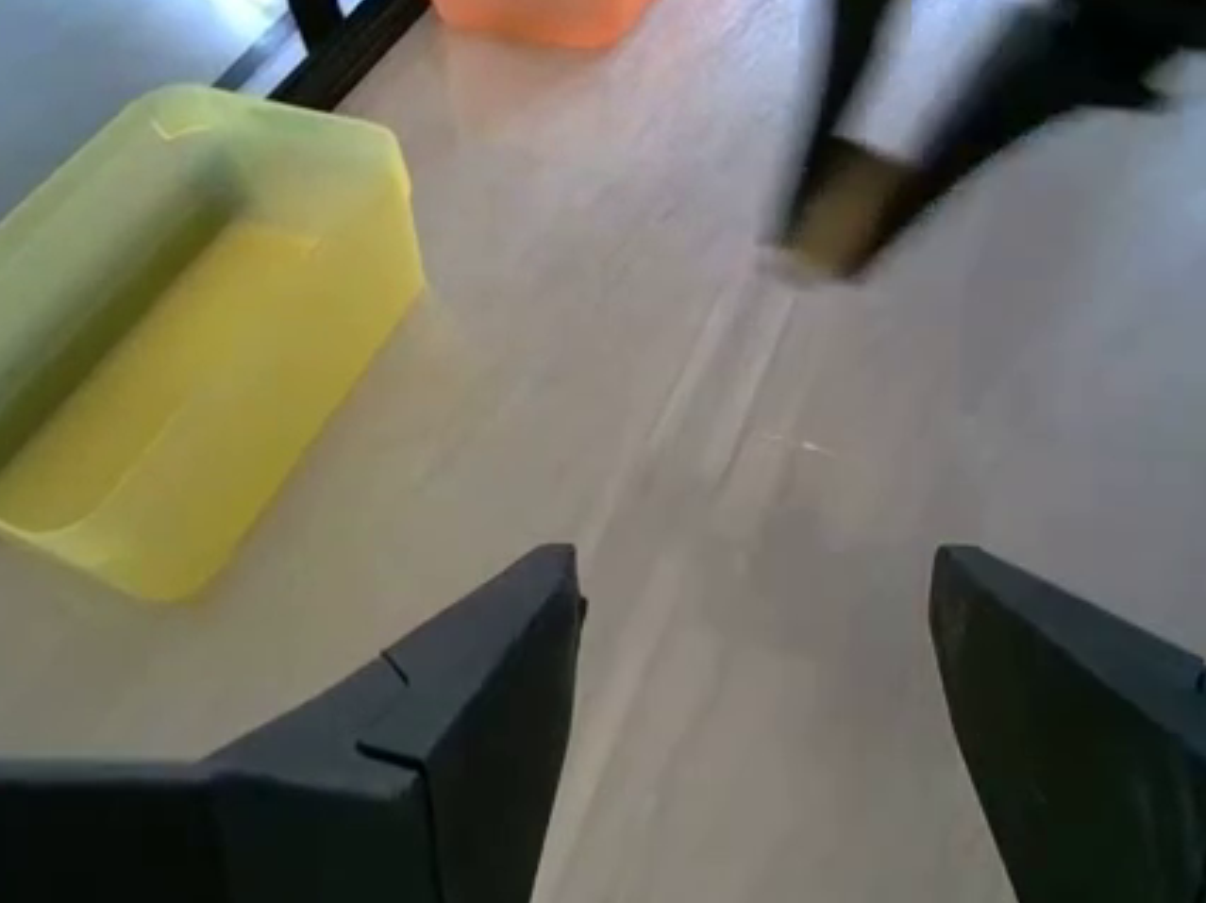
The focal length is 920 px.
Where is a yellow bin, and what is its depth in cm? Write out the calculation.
Location: (94, 394)
Opposite edges: (7, 220), (310, 438)
Size in pixels = √((310 - 7)² + (438 - 220)²) = 373 px
Physical size ≈ 13.6 cm
Depth = focal length × physical size / size in pixels = 920 × 13.6 / 373 = 33.5 cm
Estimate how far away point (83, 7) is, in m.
2.23
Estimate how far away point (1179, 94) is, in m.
0.41
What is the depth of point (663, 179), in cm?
40.9
